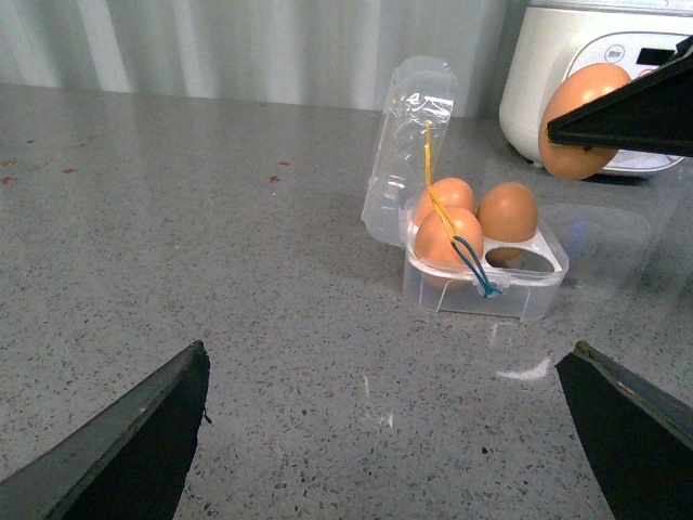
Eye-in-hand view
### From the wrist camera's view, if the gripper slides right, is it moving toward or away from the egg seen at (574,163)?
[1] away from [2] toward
2

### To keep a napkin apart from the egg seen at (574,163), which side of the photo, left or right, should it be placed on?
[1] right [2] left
2

